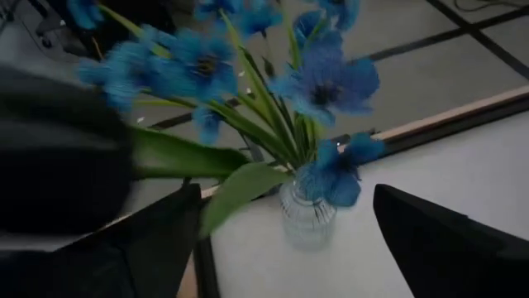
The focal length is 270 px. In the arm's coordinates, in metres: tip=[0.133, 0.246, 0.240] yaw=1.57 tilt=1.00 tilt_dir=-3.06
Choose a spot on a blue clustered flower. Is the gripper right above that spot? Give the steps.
Blue clustered flower: pixel (327, 177)
Where the gripper would land: (302, 297)
Error right in the image ≈ 0.016 m
Error up in the image ≈ 0.008 m
Image right, in the arm's axes = (cos(yaw), sin(yaw)) = (cos(1.57), sin(1.57)) = (0.001, 1.000)
Image up, in the arm's axes = (-sin(yaw), cos(yaw)) = (-1.000, 0.001)
Move = error right · image right + error up · image up = 0.016 · (0.001, 1.000) + 0.008 · (-1.000, 0.001) = (-0.008, 0.016) m
Goal = tip + move = (0.133, 0.246) + (-0.008, 0.016) = (0.125, 0.262) m
Distance to move = √((-0.008)² + 0.016²) = 0.018 m
Lined up (within 0.02 m)? 0.018 < 0.02, so yes
